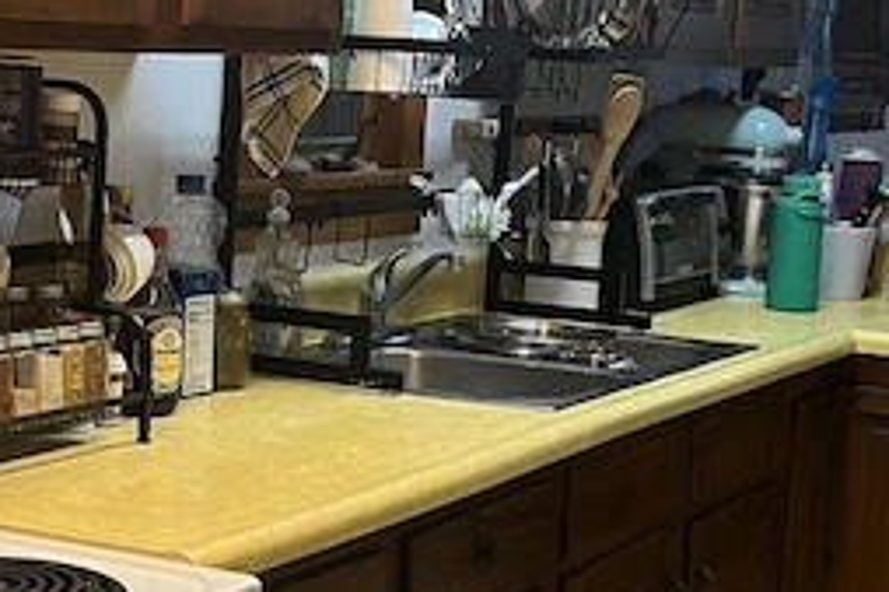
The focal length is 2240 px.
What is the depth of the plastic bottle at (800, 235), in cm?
411.3
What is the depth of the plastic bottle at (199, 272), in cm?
300.0
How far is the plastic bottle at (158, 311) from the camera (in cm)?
274.2
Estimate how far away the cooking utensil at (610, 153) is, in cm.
404.7
